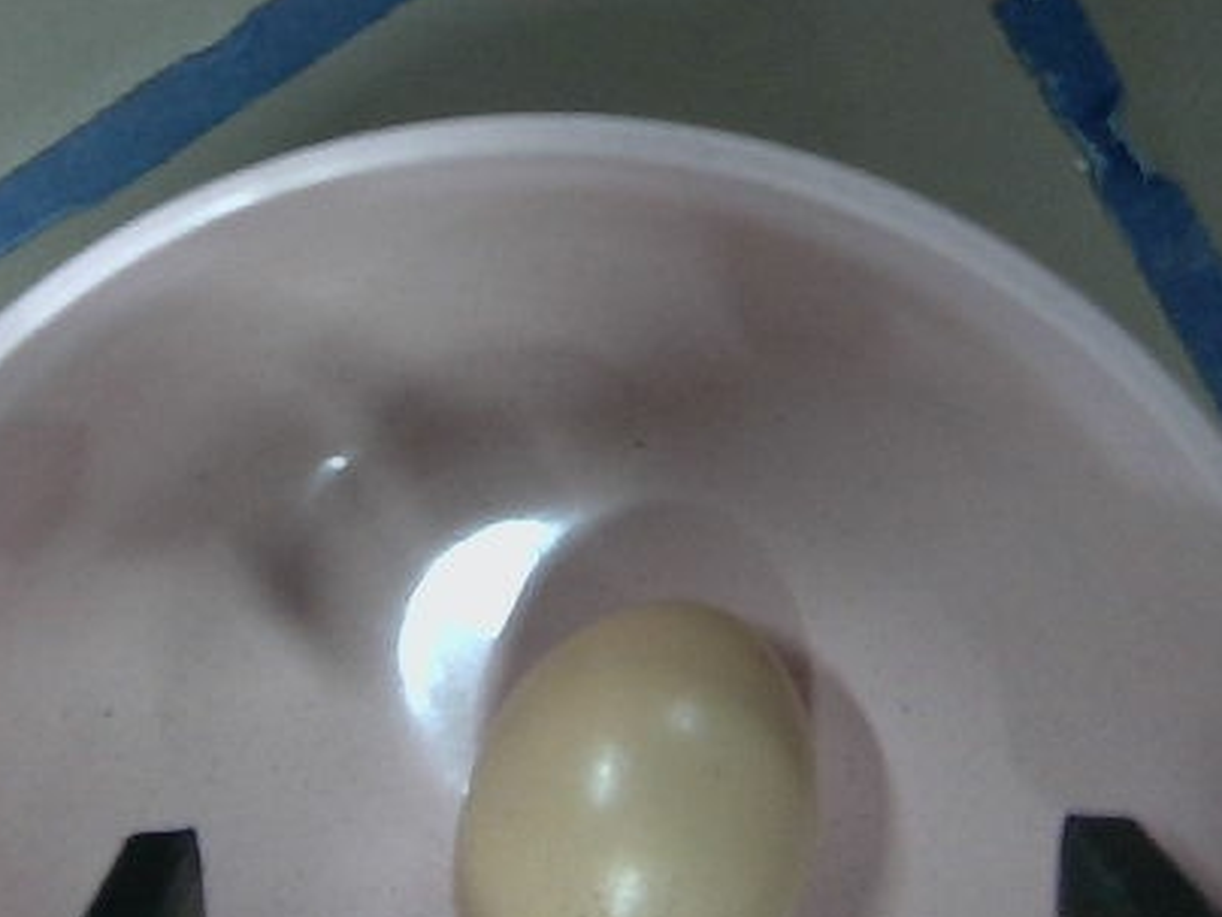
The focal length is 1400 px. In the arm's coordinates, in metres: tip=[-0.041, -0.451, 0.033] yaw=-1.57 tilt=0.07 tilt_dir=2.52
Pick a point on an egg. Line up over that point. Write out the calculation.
Egg: pixel (633, 821)
Going straight down, the gripper lands at: (618, 861)
Error right in the image: about 0.002 m
Error up in the image: about 0.006 m
Image right, in the arm's axes = (cos(yaw), sin(yaw)) = (cos(-1.57), sin(-1.57)) = (0.001, -1.000)
Image up, in the arm's axes = (-sin(yaw), cos(yaw)) = (1.000, 0.001)
Move = error right * image right + error up * image up = 0.002 * (0.001, -1.000) + 0.006 * (1.000, 0.001) = (0.006, -0.002) m
Target = tip + move = (-0.041, -0.451) + (0.006, -0.002) = (-0.035, -0.453) m
Distance to move = sqrt(0.006^2 + (-0.002)^2) = 0.006 m
Lined up before moving (within 0.02 m)? 0.006 < 0.02, so yes
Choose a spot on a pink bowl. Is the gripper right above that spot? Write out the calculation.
Pink bowl: pixel (140, 534)
Going straight down, the gripper lands at: (618, 861)
Error right in the image: about -0.058 m
Error up in the image: about 0.034 m
Image right, in the arm's axes = (cos(yaw), sin(yaw)) = (cos(-1.57), sin(-1.57)) = (0.001, -1.000)
Image up, in the arm's axes = (-sin(yaw), cos(yaw)) = (1.000, 0.001)
Move = error right * image right + error up * image up = -0.058 * (0.001, -1.000) + 0.034 * (1.000, 0.001) = (0.034, 0.058) m
Target = tip + move = (-0.041, -0.451) + (0.034, 0.058) = (-0.007, -0.393) m
Distance to move = sqrt(0.034^2 + 0.058^2) = 0.067 m
Lined up (within 0.02 m)? 0.067 >= 0.02, so no
